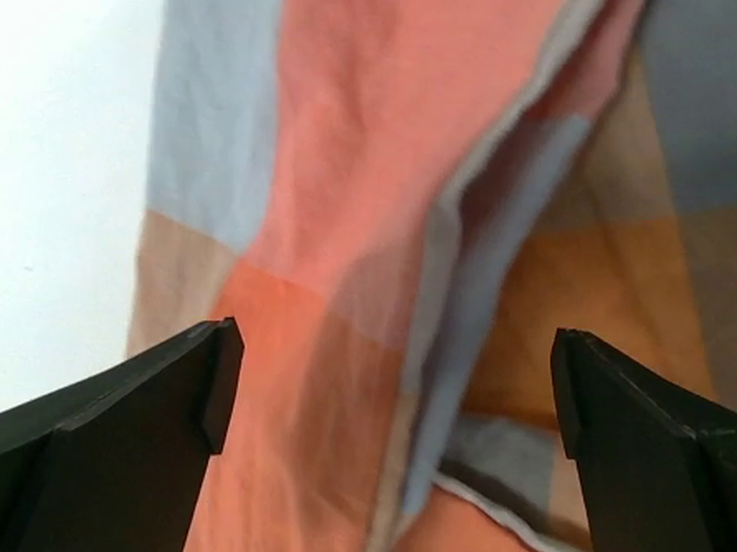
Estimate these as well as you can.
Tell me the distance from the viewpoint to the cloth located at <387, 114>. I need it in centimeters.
That's 18.5 cm.

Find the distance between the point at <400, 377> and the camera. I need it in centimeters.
Around 15.3 cm.

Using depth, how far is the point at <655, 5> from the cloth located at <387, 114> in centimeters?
Roughly 7.6 cm in a straight line.

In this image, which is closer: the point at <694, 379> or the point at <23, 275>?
Should be the point at <694, 379>.

